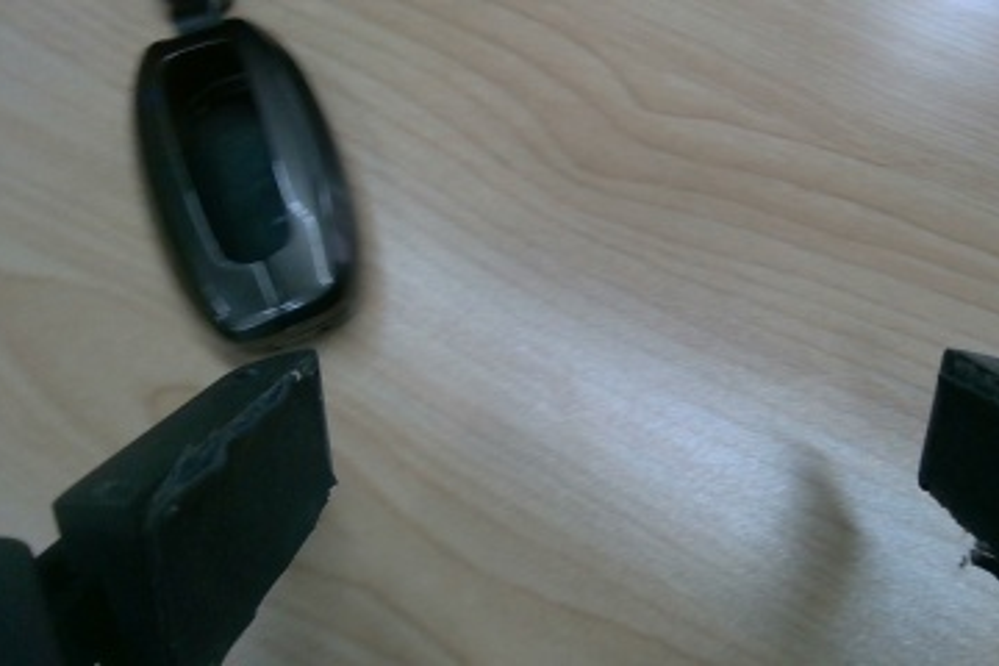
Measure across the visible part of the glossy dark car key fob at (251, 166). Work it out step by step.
Actual size ≈ 3.8 cm
Edges: (152, 199), (331, 140)
Apparent size = sqrt((331 - 152)^2 + (199 - 140)^2) = 188 px
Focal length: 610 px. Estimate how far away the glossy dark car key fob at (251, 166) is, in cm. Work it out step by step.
Distance from the camera = focal length * actual size / apparent size = 610 * 3.8 / 188 = 12.3 cm
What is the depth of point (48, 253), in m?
0.14
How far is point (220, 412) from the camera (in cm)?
6.7
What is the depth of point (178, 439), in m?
0.06
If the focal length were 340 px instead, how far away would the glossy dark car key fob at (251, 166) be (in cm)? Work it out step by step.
Distance from the camera = focal length * actual size / apparent size = 340 * 3.8 / 188 = 6.9 cm
